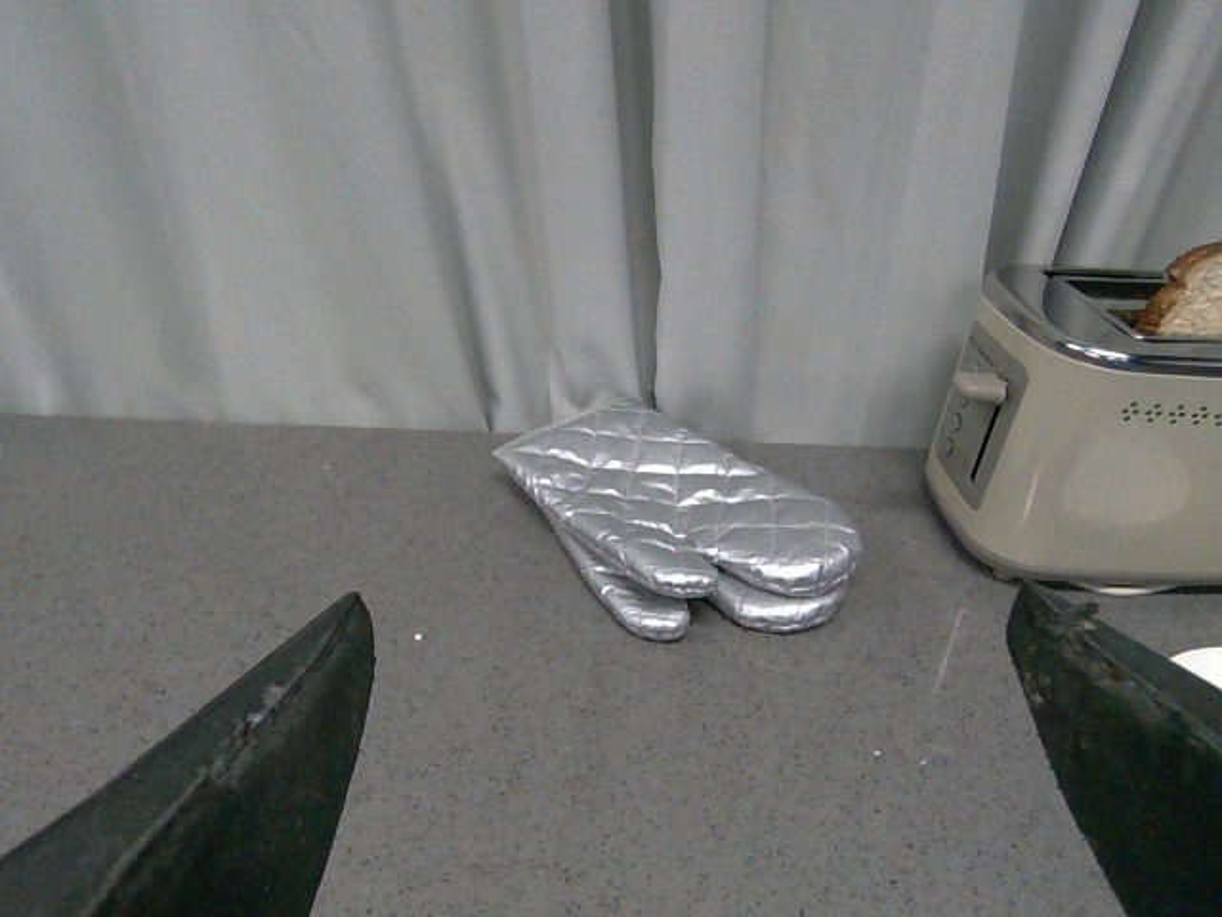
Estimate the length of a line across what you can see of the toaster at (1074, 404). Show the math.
Actual size ≈ 22.2 cm
Edge pixels: (1074, 270), (1074, 581)
Apparent size = 581 − 270 = 311 px
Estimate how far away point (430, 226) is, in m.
0.60
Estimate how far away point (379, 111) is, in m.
0.55
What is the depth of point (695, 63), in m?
0.51
